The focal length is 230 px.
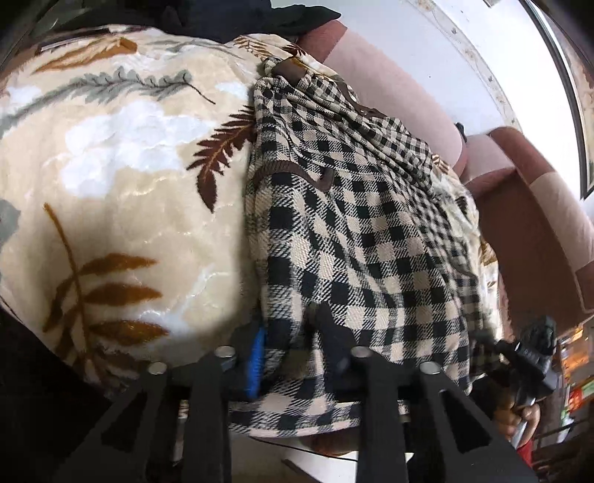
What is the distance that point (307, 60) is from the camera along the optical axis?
1.464 ft

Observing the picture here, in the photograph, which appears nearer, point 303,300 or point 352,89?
point 303,300

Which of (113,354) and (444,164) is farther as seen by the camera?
(444,164)

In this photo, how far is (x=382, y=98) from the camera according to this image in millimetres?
572

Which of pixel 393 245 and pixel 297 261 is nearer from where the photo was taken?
pixel 297 261

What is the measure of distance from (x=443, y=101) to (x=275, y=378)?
120.9 centimetres

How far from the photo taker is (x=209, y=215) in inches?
4.92

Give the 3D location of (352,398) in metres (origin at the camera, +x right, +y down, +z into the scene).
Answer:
(0.019, 0.050, 0.063)

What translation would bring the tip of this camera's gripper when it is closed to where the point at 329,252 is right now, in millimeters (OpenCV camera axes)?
(22, -32, 13)

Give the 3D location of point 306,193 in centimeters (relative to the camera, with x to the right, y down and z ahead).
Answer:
(0.7, -3.5, 14.5)

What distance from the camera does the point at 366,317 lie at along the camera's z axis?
142 millimetres

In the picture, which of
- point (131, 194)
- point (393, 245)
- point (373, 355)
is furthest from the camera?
point (393, 245)

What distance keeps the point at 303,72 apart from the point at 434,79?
2.892 ft

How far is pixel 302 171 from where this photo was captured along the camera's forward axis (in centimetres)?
15.5

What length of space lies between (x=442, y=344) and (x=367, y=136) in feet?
0.979

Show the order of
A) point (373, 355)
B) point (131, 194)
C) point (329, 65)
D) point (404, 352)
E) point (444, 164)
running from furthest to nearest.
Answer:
1. point (444, 164)
2. point (329, 65)
3. point (404, 352)
4. point (131, 194)
5. point (373, 355)

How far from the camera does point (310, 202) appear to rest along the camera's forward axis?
146 mm

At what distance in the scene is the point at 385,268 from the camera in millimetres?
178

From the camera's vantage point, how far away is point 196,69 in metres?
0.167

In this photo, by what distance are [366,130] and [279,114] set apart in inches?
5.87

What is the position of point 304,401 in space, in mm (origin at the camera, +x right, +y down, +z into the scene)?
(5, 78, 98)

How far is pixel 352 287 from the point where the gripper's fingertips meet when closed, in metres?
0.041

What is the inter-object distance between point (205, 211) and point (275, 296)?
6.4 cm

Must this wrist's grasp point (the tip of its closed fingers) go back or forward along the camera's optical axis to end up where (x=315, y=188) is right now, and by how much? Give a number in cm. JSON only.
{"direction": "forward", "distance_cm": 2.9}

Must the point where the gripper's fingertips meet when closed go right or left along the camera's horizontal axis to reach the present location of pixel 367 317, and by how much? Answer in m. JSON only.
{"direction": "right", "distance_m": 0.048}

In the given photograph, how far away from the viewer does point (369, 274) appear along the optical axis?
0.174 metres

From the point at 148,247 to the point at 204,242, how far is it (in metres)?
0.031
